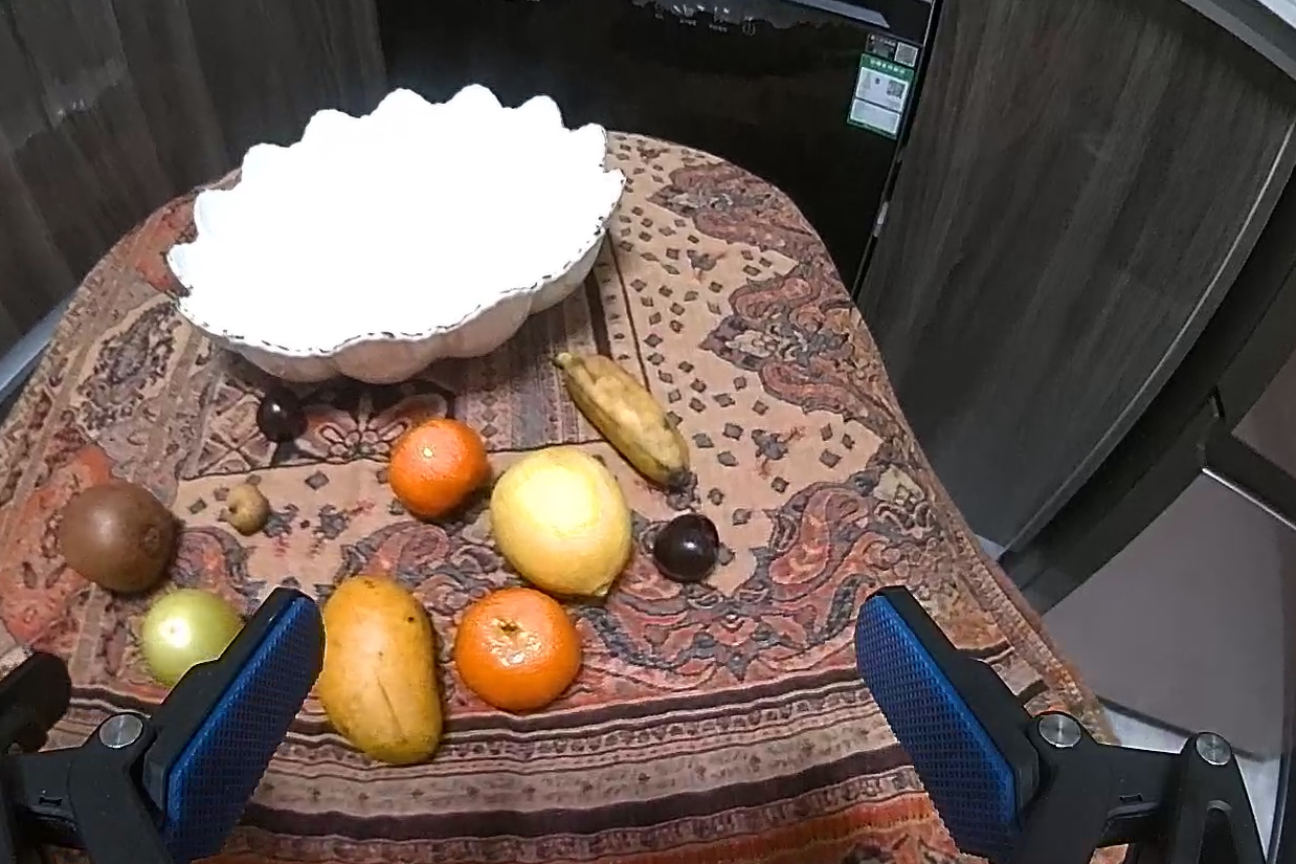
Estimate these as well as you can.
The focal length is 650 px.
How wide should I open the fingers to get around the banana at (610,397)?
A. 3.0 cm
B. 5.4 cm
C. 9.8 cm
A.
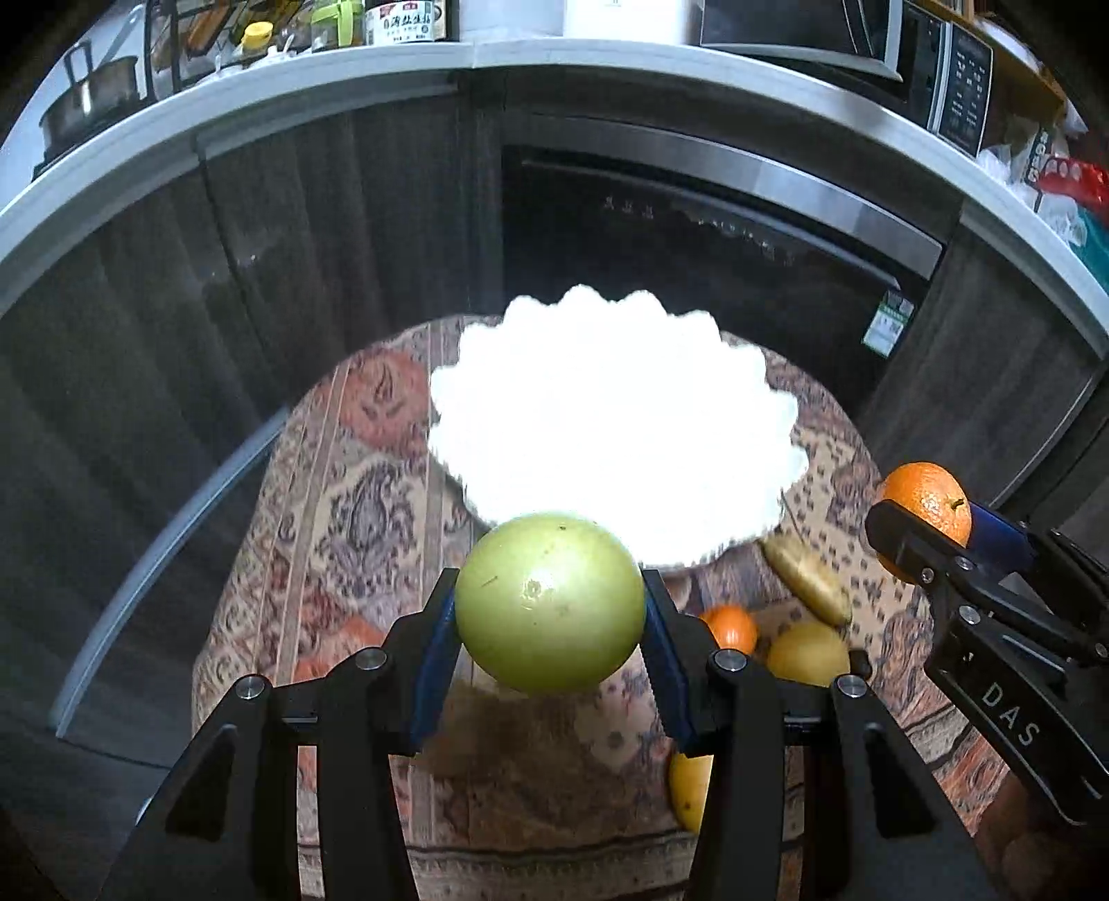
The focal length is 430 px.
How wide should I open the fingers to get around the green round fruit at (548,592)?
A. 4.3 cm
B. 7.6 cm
A.
